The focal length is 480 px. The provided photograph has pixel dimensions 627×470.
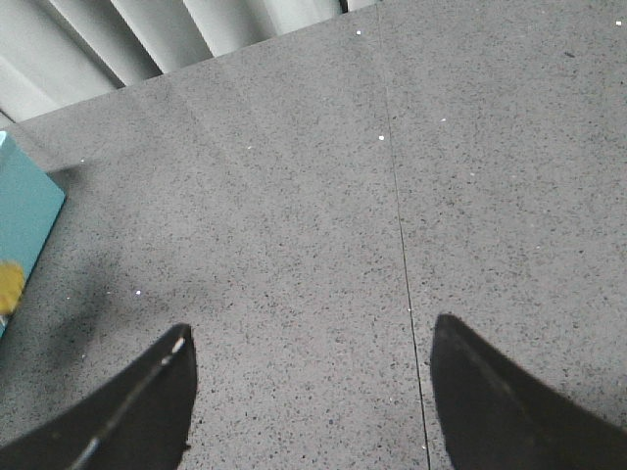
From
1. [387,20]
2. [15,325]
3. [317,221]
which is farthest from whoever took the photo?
[387,20]

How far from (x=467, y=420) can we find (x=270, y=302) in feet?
1.047

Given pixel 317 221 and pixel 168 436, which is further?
pixel 317 221

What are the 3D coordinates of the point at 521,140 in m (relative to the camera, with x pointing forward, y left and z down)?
(0.407, -0.177, -0.070)

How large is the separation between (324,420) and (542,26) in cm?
41.8

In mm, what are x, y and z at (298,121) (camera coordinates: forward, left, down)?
(526, 13, -111)

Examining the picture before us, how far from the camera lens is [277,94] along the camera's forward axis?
0.570m

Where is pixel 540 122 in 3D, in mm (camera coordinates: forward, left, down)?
(411, -194, -85)

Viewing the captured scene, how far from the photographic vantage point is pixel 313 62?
58.0 centimetres

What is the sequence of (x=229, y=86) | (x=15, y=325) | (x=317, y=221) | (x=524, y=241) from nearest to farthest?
(x=524, y=241)
(x=317, y=221)
(x=15, y=325)
(x=229, y=86)

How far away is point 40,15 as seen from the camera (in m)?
0.638

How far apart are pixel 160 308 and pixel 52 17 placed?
45.8 cm

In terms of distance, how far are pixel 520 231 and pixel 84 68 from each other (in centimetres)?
63.1

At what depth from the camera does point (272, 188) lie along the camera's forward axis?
48.1cm

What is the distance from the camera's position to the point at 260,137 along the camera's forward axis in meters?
0.535

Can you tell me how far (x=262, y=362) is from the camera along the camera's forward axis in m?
0.374

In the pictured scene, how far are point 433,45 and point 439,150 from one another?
0.498ft

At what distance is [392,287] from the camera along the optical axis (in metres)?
0.371

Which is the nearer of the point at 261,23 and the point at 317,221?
the point at 317,221

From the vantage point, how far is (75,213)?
0.574 m

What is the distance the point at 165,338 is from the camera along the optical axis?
0.103 meters

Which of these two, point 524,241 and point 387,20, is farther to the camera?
point 387,20

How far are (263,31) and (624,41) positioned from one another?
0.435 m
